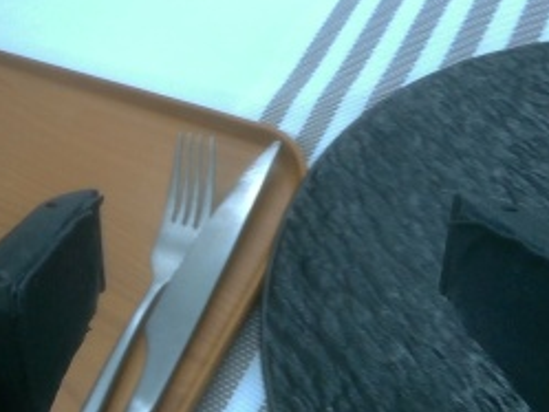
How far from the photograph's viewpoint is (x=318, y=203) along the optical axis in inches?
7.25

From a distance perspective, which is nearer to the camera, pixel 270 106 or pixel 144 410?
pixel 144 410

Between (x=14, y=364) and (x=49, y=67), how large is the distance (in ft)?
0.892

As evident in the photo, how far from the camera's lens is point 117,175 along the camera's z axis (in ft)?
0.791

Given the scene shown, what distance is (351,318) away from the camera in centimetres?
16.6

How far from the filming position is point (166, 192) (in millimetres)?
229

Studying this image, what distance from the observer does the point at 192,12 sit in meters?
0.301

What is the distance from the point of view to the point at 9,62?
310 mm

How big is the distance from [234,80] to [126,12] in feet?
0.388

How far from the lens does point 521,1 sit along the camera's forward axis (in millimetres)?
235

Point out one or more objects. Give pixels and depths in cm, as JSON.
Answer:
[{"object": "fork", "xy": [188, 208], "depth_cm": 22.0}, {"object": "plate", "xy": [477, 161], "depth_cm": 18.7}]

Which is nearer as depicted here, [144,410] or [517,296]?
[517,296]

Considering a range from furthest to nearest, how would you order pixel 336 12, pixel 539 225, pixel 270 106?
pixel 336 12, pixel 270 106, pixel 539 225

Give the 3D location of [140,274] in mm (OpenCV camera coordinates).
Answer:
(-60, 30, 210)

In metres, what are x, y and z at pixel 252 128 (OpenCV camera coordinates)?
(-0.011, -0.036, 0.223)

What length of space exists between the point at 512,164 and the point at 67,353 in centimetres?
16.6

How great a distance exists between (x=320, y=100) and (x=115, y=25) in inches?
6.64

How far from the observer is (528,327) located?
7.9 centimetres
